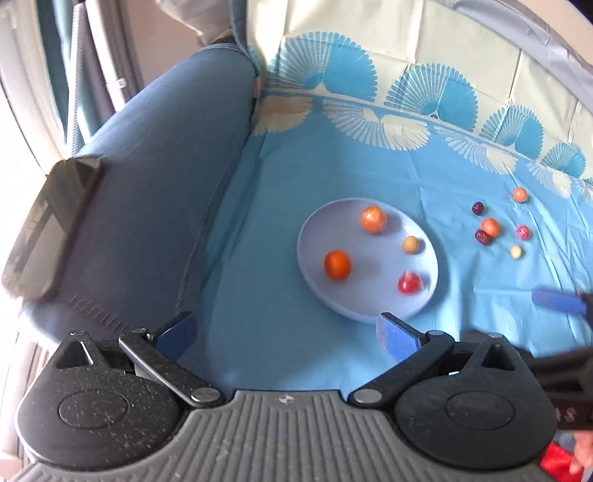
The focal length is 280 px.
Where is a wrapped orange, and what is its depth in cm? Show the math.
Location: (373, 220)
Opposite edges: (373, 206), (373, 234)
Apparent span = 234 - 206 = 28 px
Actual span ≈ 4.0 cm
Depth = focal length · actual span / apparent span = 280 · 4.0 / 28 = 40.0 cm
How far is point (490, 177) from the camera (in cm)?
48.8
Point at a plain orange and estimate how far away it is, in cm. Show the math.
Location: (337, 264)
Opposite edges: (333, 250), (341, 280)
Apparent span = √((341 - 333)² + (280 - 250)²) = 31 px
Actual span ≈ 3.8 cm
Depth = focal length · actual span / apparent span = 280 · 3.8 / 31 = 34.3 cm
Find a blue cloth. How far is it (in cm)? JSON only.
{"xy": [278, 185], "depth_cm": 42.5}
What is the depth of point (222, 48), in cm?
49.1
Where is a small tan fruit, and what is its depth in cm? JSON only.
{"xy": [411, 245], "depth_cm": 35.1}
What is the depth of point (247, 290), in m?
0.315
